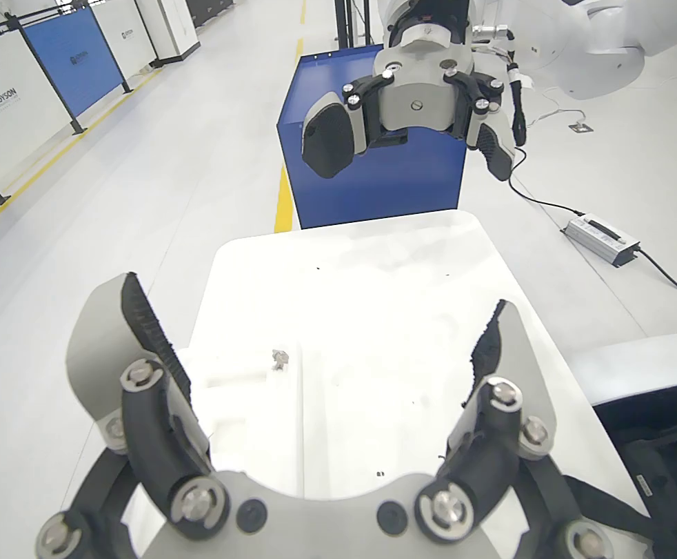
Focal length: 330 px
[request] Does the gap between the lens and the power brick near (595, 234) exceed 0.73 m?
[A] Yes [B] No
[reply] A
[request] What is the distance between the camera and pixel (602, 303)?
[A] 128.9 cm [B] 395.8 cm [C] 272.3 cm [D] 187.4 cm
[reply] A
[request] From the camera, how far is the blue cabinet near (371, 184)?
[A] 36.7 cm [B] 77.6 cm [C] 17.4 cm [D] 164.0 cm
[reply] B
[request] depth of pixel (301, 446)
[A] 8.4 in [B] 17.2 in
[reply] B
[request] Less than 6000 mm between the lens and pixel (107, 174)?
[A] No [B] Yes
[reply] B
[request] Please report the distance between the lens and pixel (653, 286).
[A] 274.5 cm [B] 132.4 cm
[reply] B
